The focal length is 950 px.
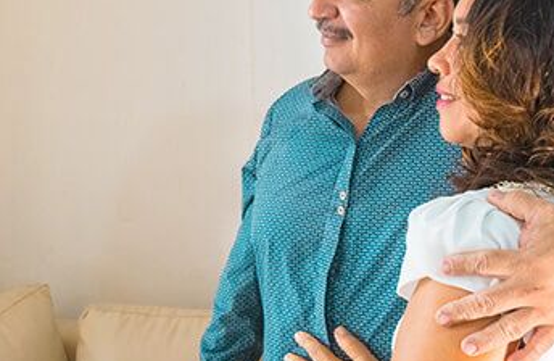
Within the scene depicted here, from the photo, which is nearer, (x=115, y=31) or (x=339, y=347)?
(x=339, y=347)

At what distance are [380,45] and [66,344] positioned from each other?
4.31 feet

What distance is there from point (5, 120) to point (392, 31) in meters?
1.33

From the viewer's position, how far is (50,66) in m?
2.50

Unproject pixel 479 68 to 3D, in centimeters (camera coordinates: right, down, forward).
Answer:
(23, -13, 108)

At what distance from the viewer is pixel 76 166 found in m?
2.53

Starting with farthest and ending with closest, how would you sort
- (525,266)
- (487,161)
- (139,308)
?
(139,308), (487,161), (525,266)

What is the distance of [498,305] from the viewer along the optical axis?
91 cm

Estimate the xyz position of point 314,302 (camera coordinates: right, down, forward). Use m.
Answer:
(0.06, 0.20, 1.57)

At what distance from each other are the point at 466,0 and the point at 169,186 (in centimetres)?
140

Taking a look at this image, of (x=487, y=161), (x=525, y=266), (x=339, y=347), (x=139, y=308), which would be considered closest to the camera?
(x=525, y=266)

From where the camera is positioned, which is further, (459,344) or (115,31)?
(115,31)

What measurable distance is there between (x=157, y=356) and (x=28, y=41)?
894mm

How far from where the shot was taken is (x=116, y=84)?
2.47 meters

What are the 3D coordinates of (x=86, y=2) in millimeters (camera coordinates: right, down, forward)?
(-492, -460, 2450)

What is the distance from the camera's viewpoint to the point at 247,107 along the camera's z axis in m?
2.39

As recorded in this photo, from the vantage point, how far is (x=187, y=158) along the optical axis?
2.46m

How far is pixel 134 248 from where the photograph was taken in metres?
2.54

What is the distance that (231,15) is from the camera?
236 centimetres

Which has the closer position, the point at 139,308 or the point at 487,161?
the point at 487,161

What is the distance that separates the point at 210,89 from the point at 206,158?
18cm

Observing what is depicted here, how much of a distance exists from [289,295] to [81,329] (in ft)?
2.95

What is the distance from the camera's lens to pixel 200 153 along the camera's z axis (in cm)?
245
